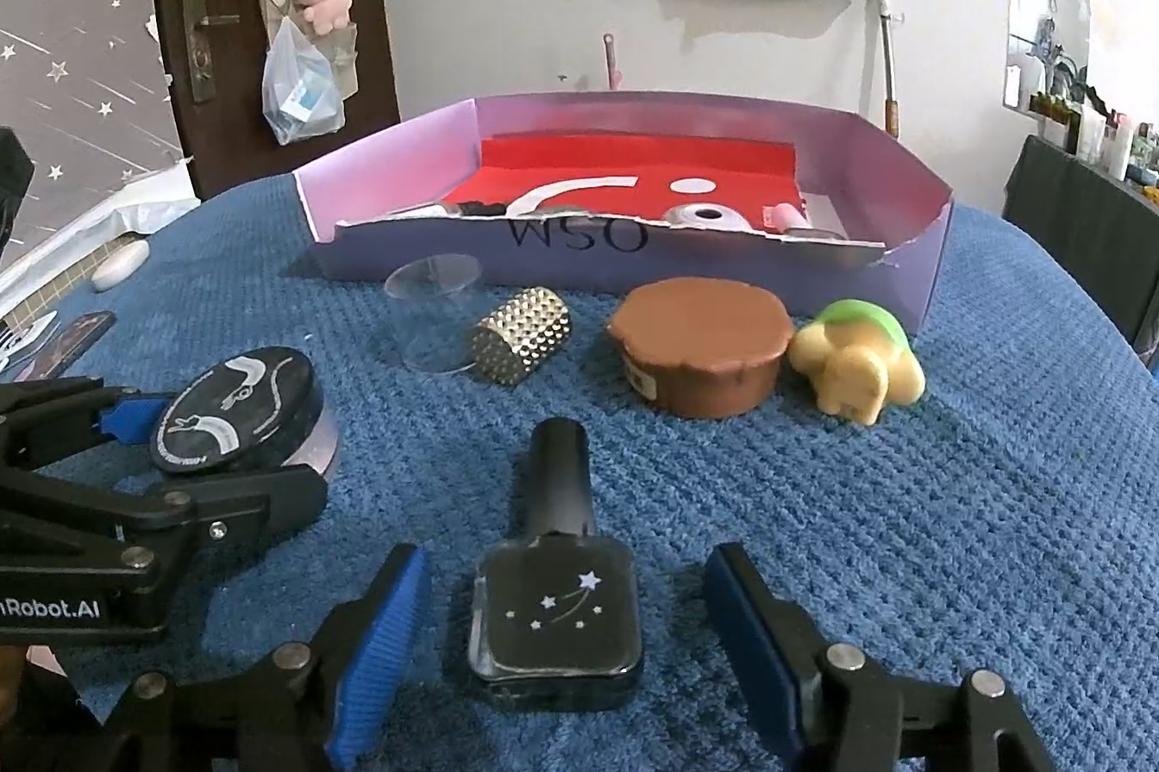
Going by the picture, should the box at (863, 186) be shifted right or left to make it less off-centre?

left

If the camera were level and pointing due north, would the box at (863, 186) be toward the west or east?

east

